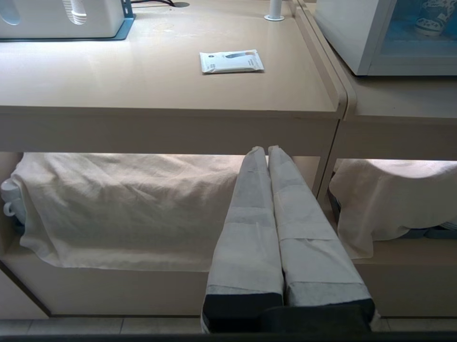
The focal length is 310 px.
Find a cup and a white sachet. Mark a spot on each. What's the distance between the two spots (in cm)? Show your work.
Cup: at (437, 13), depth ≈ 61.4 cm
White sachet: at (232, 61), depth ≈ 64.9 cm
Difference across the image ≈ 41.9 cm
Depth difference = 64.9 − 61.4 = 3.5 cm
Total distance = √(difference across the image² + depth difference²) = √(41.9² + 3.5²) = 42.0 cm
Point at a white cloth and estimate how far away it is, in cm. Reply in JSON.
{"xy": [126, 210], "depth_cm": 85.3}
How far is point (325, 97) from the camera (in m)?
0.557
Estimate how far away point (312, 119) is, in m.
0.536
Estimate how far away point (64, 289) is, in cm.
97.7
